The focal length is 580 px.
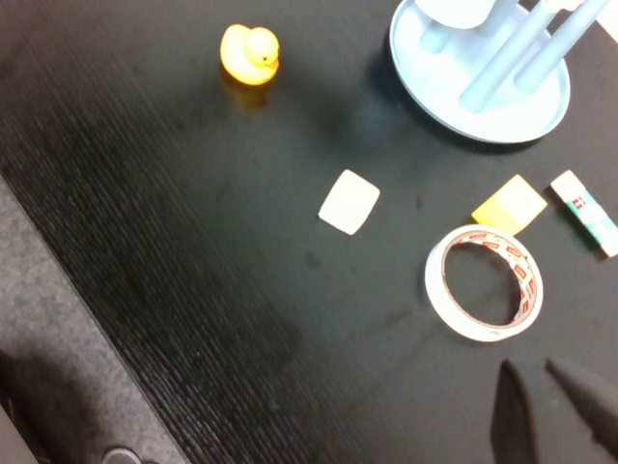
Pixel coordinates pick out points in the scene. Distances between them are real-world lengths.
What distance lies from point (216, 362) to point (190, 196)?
5.11 inches

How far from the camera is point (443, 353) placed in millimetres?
452

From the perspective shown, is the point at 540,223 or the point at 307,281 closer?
the point at 307,281

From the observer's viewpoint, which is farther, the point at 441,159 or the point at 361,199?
the point at 441,159

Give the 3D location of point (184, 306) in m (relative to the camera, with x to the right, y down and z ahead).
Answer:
(-0.083, 0.048, 0.416)

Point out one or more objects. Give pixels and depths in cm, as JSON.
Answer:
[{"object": "tape roll", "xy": [483, 282], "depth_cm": 48.5}]

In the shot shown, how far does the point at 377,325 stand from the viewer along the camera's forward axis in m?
0.447

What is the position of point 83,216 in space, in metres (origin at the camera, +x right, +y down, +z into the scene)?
(-0.158, -0.017, 0.424)

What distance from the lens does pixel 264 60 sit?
48.6cm

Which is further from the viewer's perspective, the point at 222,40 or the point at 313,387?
the point at 222,40

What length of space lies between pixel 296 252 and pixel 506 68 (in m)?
0.254

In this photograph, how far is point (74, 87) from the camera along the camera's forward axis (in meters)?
0.462

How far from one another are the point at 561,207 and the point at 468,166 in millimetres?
94

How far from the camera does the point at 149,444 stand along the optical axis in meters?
0.959

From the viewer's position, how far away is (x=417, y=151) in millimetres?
523

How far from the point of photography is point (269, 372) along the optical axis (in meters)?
0.412

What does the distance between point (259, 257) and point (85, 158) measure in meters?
0.150

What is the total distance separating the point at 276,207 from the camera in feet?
1.526
